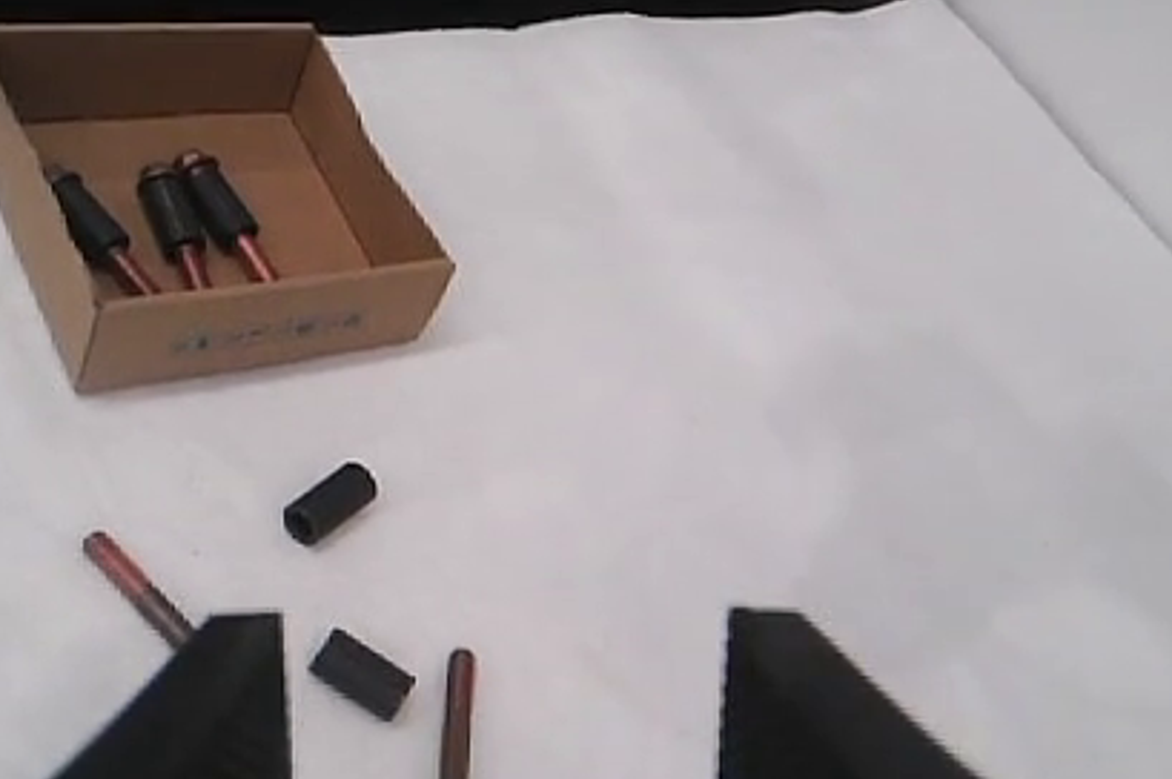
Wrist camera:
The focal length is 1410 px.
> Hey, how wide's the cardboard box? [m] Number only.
0.160
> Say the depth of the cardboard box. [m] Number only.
0.616
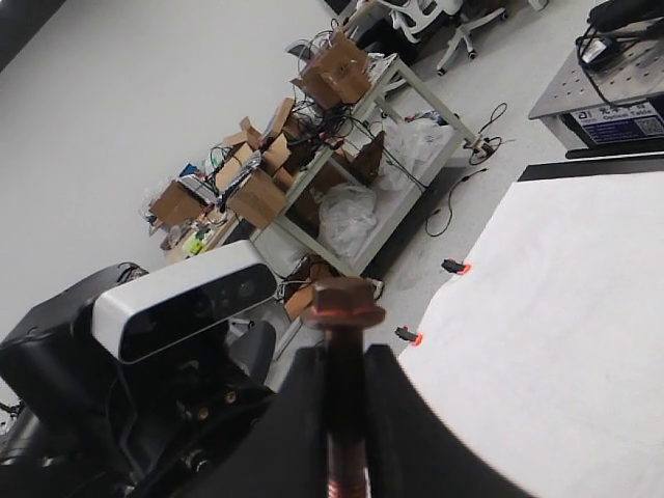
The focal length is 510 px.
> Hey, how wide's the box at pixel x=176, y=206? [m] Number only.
0.226
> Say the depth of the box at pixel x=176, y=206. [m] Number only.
3.225
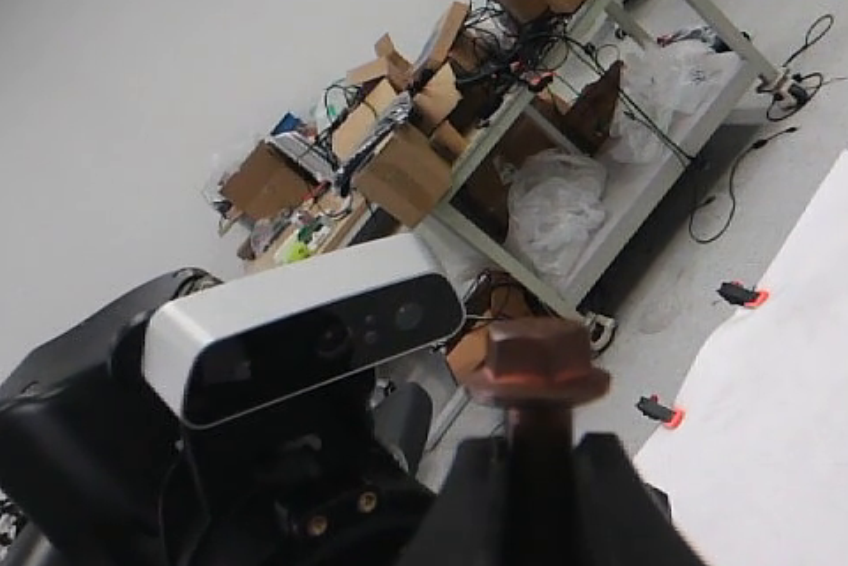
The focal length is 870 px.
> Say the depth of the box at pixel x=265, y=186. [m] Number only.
3.259
